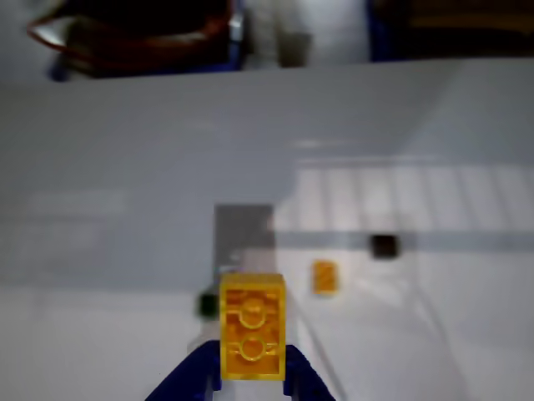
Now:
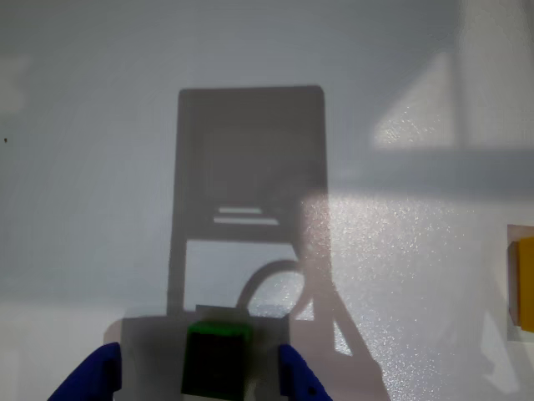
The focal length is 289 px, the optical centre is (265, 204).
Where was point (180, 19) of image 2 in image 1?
[202, 173]
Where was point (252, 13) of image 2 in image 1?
[231, 173]
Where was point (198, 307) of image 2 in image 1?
[205, 290]
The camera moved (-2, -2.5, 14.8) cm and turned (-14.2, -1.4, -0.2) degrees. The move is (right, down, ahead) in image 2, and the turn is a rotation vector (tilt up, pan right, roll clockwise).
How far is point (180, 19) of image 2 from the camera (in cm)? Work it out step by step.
In image 1: (202, 173)
Lens distortion: small
With the camera's turn undone = (202, 173) rotated by (14.2, 1.4, 0.2) degrees = (206, 97)
Parallax in y = 97 - 19 = 78 px
Pixels from centre = 97 - 204 = -107 px
Depth = (focal length * move down - pixels from centre * move ahead) / parallax = (289 * (-2.5) - (-107) * 14.8) / 78 = (-722.5 - (-1583.6)) / 78 = 861.1 / 78 = 11.0 cm
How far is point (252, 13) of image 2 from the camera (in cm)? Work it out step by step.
In image 1: (231, 173)
Lens distortion: small
With the camera's turn undone = (231, 173) rotated by (14.2, 1.4, 0.2) degrees = (237, 97)
Parallax in y = 97 - 13 = 84 px
Pixels from centre = 97 - 204 = -107 px
Depth = (focal length * move down - pixels from centre * move ahead) / parallax = (289 * (-2.5) - (-107) * 14.8) / 84 = (-722.5 - (-1583.6)) / 84 = 861.1 / 84 = 10.3 cm
